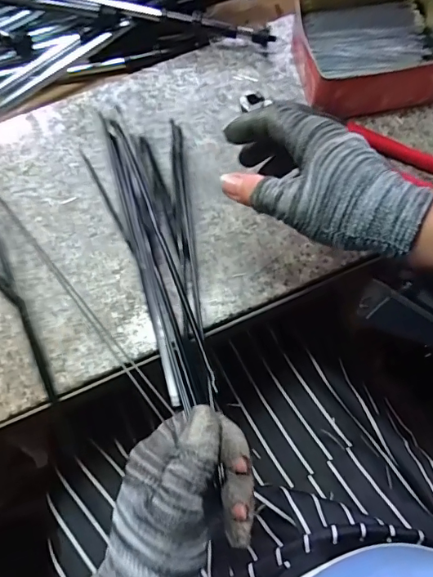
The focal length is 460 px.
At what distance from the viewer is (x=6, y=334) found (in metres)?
0.361

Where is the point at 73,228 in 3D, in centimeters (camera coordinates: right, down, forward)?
(-11.9, -5.0, 39.2)

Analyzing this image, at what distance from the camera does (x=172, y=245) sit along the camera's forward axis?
36.9 centimetres

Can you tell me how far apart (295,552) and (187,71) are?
43.8 centimetres

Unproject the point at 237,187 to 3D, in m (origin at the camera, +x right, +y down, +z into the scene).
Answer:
(0.014, -0.064, 0.293)

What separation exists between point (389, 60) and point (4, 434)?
0.866 metres

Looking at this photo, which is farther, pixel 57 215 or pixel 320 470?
pixel 320 470

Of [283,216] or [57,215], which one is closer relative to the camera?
[283,216]

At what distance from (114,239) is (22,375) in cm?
12.9

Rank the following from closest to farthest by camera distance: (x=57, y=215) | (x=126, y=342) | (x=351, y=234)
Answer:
(x=351, y=234)
(x=126, y=342)
(x=57, y=215)

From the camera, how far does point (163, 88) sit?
439 millimetres

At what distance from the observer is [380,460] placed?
44.0 centimetres

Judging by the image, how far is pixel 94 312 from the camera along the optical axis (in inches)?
14.30

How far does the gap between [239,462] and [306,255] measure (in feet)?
0.630

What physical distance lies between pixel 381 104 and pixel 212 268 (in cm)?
22.0

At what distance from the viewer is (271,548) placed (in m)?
0.375

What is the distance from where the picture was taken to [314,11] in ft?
1.392

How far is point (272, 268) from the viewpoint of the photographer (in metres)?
0.369

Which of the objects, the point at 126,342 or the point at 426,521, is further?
the point at 426,521

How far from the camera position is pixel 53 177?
16.14 inches

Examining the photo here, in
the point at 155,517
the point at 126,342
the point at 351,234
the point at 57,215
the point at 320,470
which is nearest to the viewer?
the point at 155,517

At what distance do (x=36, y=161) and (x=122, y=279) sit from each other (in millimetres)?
142

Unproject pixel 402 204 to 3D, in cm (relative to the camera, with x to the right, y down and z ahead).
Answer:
(10.4, -4.7, 25.4)
